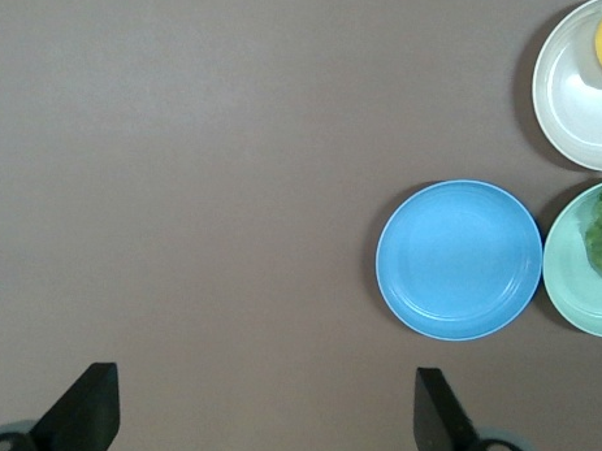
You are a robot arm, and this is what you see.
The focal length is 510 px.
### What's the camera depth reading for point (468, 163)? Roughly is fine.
approximately 0.60 m

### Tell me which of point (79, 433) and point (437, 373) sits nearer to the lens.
point (79, 433)

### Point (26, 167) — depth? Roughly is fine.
approximately 0.62 m

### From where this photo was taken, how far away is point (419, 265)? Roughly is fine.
approximately 0.62 m

